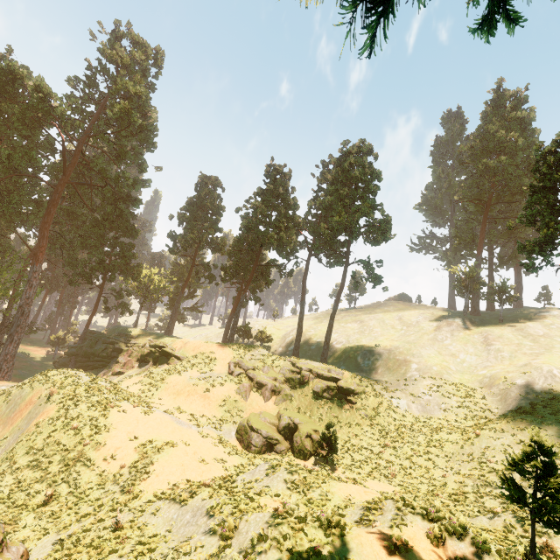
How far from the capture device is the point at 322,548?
8344 mm

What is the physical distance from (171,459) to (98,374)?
28.7 m

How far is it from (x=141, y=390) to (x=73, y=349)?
20.9 metres

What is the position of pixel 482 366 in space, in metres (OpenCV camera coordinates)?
(25.18, 10.72, 34.81)

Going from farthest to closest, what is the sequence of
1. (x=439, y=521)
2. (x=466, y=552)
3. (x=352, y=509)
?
(x=352, y=509), (x=439, y=521), (x=466, y=552)

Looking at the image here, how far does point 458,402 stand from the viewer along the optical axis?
2905 cm

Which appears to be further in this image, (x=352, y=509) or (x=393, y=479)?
(x=393, y=479)

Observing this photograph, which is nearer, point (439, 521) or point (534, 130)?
point (439, 521)

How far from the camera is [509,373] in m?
30.4

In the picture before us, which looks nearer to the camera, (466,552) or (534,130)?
(466,552)

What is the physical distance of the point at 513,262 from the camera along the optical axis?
57.1 m

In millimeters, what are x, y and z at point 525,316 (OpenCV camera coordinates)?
(42267, 6253, 48219)

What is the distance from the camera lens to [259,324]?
64.9 meters

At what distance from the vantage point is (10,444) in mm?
20219

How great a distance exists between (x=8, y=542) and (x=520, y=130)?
79.1 meters

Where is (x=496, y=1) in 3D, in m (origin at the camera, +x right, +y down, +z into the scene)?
(7.07, -9.10, 9.14)

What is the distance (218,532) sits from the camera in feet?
32.0

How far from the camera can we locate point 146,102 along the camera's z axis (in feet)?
138

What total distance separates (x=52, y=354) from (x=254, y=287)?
41.6 meters

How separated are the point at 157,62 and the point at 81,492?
58.7 metres

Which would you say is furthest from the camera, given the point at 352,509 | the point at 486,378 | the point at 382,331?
the point at 382,331

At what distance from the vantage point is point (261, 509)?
36.3 feet

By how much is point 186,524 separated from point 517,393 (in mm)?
30535
